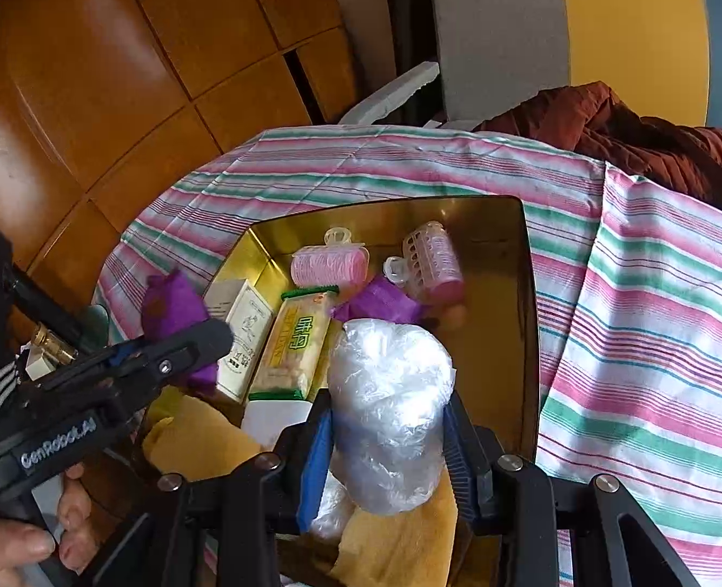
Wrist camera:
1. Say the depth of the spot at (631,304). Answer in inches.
8 inches
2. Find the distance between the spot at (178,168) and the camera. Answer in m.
0.79 meters
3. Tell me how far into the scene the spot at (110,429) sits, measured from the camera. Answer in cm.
8 centimeters
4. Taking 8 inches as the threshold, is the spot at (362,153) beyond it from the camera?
Yes
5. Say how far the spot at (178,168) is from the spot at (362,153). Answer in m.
0.63 meters
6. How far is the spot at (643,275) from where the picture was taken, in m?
0.21 meters
